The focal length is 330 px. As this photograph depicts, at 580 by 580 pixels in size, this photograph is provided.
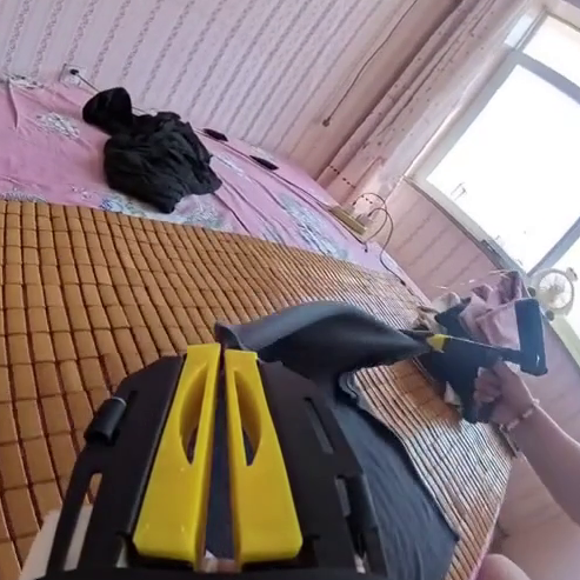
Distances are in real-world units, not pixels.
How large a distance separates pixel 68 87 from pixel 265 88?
94.5cm

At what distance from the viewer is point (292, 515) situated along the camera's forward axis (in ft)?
0.20

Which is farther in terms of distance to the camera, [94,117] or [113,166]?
[94,117]

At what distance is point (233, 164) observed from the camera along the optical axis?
112.1 cm

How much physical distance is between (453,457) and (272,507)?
66.6 cm

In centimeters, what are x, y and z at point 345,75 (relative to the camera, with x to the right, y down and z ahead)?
(35.2, -121.5, 170.2)

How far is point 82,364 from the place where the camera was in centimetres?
25.8

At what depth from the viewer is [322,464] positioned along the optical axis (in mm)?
74

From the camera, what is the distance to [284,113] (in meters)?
1.71

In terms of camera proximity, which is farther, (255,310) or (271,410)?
(255,310)

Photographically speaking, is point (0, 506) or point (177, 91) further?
point (177, 91)

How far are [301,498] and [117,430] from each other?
0.165ft

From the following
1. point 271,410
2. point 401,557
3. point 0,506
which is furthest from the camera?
point 401,557

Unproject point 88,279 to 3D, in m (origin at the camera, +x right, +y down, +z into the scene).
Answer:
(-0.233, -0.019, 0.341)

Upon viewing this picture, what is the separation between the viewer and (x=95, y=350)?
11.01 inches

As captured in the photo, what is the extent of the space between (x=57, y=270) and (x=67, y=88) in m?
1.02

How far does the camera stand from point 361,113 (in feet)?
6.43

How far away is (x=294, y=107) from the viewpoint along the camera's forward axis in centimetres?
171.1

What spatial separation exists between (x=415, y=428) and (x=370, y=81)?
1.98 meters

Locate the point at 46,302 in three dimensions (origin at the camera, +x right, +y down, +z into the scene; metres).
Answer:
(-0.248, 0.005, 0.280)

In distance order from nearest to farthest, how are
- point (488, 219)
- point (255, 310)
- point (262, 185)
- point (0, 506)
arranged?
point (0, 506), point (255, 310), point (262, 185), point (488, 219)

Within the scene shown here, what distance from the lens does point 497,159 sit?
1775 millimetres

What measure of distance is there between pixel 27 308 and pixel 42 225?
16.0 centimetres
